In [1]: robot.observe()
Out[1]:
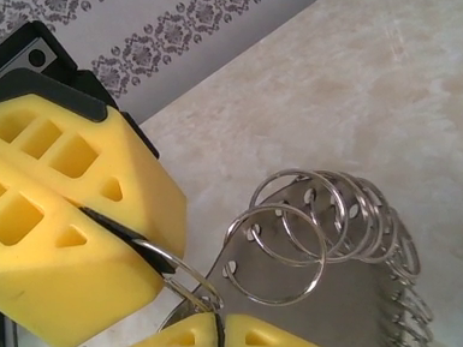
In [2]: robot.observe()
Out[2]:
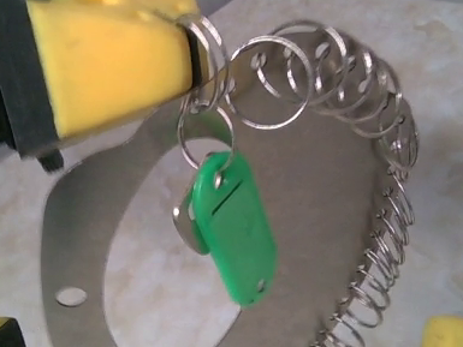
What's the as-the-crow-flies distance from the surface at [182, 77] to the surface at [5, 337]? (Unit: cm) 6.7
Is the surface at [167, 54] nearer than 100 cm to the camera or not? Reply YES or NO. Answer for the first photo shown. YES
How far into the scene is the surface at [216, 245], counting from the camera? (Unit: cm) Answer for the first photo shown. 44.8
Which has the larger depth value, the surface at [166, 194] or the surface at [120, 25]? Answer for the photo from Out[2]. surface at [166, 194]
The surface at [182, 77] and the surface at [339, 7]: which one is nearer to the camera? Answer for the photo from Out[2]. surface at [182, 77]
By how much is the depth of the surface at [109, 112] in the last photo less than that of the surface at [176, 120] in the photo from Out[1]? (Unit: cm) 55.0
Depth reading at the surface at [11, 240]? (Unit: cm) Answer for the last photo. 52.0
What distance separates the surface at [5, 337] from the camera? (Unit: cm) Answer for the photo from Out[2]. 8.6
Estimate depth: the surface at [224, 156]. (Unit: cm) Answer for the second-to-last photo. 55.1
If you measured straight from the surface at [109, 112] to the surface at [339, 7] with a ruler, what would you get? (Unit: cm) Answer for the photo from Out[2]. 60.5
